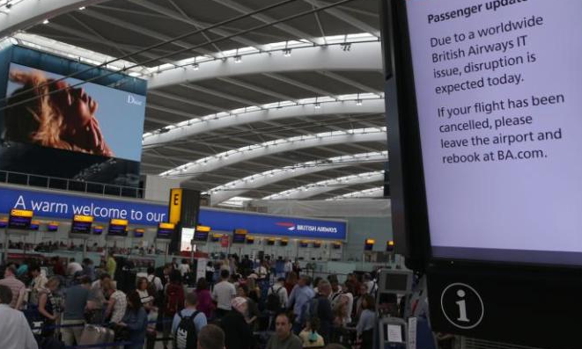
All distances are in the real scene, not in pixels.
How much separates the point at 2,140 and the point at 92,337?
57.4 feet

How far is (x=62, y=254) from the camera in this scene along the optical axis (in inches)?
811

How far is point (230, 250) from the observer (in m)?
31.2

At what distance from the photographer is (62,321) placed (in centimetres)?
962

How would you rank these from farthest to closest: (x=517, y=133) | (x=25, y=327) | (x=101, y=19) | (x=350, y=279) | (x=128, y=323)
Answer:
(x=101, y=19), (x=350, y=279), (x=128, y=323), (x=25, y=327), (x=517, y=133)

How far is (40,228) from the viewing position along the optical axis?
23.6m

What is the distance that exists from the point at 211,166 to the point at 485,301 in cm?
4489

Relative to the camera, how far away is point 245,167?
165 ft

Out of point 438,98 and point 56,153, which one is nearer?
point 438,98

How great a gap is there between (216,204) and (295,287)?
132ft

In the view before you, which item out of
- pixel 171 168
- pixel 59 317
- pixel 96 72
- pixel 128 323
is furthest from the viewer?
pixel 171 168

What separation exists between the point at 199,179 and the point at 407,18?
53.3 metres

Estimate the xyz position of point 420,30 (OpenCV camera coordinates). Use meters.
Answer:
(0.45, -0.51, 2.21)

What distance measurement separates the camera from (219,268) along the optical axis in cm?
1914

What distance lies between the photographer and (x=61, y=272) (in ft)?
47.2

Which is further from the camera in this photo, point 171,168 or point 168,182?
point 171,168

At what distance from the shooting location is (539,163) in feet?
6.24

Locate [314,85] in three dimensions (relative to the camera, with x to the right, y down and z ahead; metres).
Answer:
(1.06, -3.99, 28.16)

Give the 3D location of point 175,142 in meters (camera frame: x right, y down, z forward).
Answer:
(-7.30, -2.01, 39.58)

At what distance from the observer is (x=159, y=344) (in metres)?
13.2

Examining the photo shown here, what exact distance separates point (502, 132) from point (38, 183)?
2515 cm

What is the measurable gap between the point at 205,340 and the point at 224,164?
42.3m
